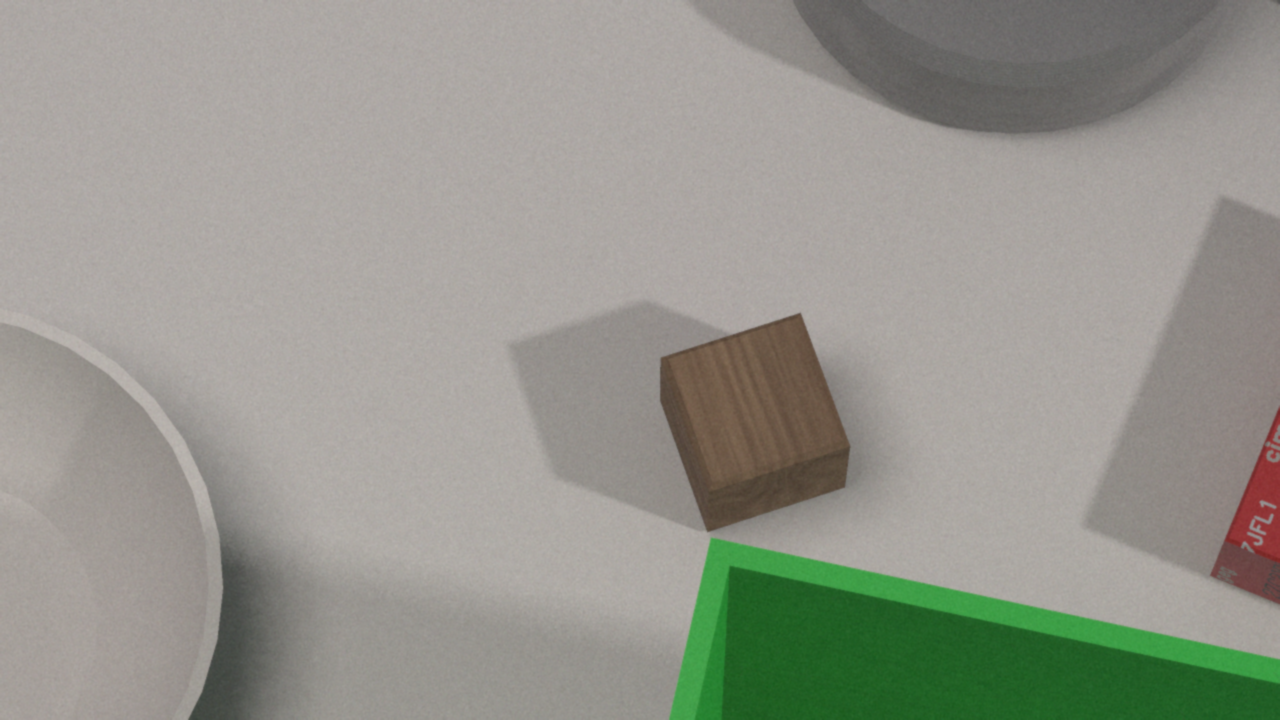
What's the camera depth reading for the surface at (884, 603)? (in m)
0.815

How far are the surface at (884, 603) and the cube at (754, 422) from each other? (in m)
0.158

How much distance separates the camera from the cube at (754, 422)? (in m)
0.969

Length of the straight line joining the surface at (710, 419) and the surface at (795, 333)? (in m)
0.027

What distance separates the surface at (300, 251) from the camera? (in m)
1.016

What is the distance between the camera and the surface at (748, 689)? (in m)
0.891

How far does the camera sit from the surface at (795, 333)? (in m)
0.975

